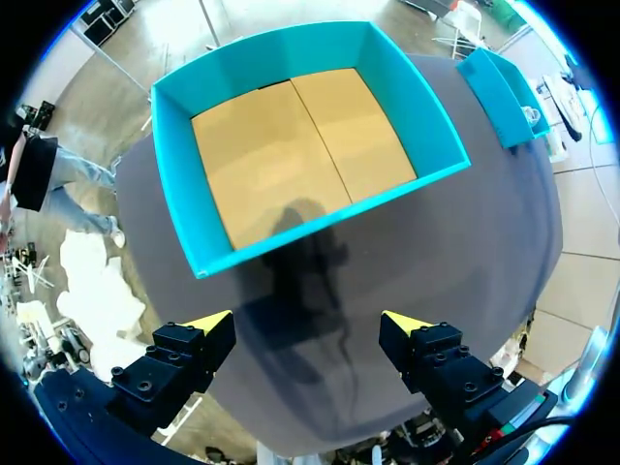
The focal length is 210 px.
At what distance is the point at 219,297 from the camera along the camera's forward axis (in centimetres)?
33.0

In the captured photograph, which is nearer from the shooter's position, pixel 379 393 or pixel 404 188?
pixel 404 188

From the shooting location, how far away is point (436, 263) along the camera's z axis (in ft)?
1.158

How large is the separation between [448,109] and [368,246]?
0.408m

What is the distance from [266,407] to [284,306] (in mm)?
281

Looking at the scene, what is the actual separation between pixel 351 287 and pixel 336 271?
3.9 cm

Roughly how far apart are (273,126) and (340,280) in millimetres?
292

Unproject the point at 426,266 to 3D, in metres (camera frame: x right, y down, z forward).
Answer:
(0.232, 0.058, 0.352)

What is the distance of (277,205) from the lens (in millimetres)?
326

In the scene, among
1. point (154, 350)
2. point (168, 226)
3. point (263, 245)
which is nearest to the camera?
point (154, 350)

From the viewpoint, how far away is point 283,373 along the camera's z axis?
0.344 meters

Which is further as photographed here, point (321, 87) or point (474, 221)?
point (474, 221)

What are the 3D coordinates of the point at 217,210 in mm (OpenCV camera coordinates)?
(-152, -44, 317)

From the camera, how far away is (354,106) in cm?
32.5

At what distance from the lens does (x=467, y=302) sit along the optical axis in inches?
14.37

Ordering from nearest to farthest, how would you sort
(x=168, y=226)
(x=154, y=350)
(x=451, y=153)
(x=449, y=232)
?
(x=154, y=350), (x=451, y=153), (x=168, y=226), (x=449, y=232)

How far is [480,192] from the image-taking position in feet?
1.169

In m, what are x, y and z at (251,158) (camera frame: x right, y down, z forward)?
(-0.096, -0.133, 0.318)

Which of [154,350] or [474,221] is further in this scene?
[474,221]

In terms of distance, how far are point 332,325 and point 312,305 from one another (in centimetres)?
5.6

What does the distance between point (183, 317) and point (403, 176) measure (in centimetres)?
49.8

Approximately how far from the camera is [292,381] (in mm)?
347

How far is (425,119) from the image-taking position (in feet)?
0.786
